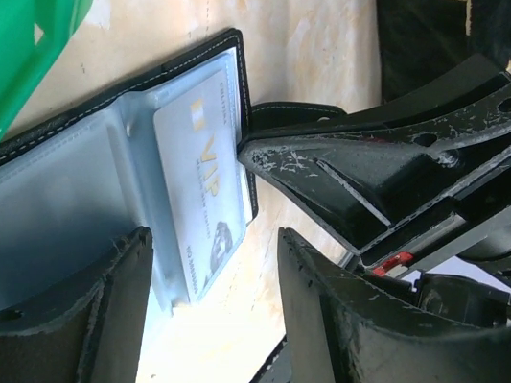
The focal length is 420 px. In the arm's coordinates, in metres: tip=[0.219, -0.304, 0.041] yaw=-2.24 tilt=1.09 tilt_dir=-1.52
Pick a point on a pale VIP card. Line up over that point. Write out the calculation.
Pale VIP card: pixel (196, 135)
Where the gripper would land: (179, 228)
Error right in the picture: about 0.013 m
Error up in the picture: about 0.034 m
Picture right, in the arm's axes = (cos(yaw), sin(yaw)) = (cos(-2.24), sin(-2.24)) = (-0.620, -0.784)
Picture up, in the arm's axes = (-sin(yaw), cos(yaw)) = (0.784, -0.620)
Move = error right * picture right + error up * picture up = 0.013 * (-0.620, -0.784) + 0.034 * (0.784, -0.620) = (0.019, -0.031) m
Target = tip + move = (0.219, -0.304) + (0.019, -0.031) = (0.238, -0.335) m
Distance to move = sqrt(0.019^2 + (-0.031)^2) = 0.036 m
Already lined up (within 0.02 m)? 0.036 >= 0.02, so no
